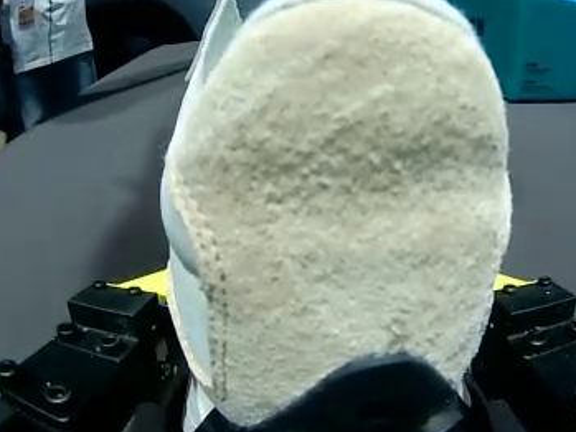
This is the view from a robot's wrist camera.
In this photo, of the spot at pixel (558, 42) and the spot at pixel (32, 210), the one closer to the camera is the spot at pixel (32, 210).
In this photo, of the spot at pixel (289, 68) and the spot at pixel (118, 155), the one closer to the camera is the spot at pixel (289, 68).
In this photo, of the spot at pixel (136, 340) and the spot at pixel (73, 269), the one closer to the camera is the spot at pixel (136, 340).
The spot at pixel (524, 147) has a depth from the camera of 25.1 centimeters.
